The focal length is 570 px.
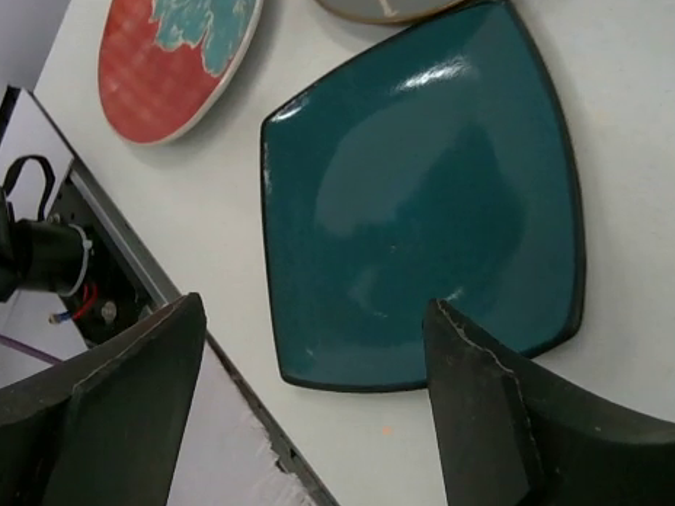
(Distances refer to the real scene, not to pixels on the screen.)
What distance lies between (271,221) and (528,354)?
0.575 ft

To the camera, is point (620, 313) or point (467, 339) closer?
point (467, 339)

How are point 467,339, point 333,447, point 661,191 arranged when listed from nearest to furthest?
point 467,339 < point 661,191 < point 333,447

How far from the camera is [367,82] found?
0.32m

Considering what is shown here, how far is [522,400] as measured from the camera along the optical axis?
83 millimetres

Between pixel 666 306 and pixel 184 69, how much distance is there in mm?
380

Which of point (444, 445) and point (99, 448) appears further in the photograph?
point (444, 445)

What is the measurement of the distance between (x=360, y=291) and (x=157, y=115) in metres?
0.25

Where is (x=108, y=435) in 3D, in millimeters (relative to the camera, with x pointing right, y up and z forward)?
(-36, -29, 90)

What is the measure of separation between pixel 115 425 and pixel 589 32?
0.864 feet

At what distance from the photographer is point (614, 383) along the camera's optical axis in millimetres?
236

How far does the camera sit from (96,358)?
0.10m

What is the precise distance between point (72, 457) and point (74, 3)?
695 millimetres

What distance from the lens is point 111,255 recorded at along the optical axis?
49.7 centimetres

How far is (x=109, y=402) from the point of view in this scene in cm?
9.0

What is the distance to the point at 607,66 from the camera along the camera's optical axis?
0.836 feet

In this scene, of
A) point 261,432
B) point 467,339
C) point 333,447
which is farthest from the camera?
point 261,432

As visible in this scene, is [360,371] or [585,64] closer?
[585,64]

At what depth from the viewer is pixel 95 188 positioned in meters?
0.55

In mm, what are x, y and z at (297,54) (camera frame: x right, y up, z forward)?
(-28, 136, 389)

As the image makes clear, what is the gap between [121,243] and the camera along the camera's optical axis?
0.49 meters

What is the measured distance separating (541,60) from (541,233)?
7.9cm

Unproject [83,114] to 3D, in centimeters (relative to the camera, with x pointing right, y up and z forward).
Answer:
(-26.4, 14.5, 58.7)
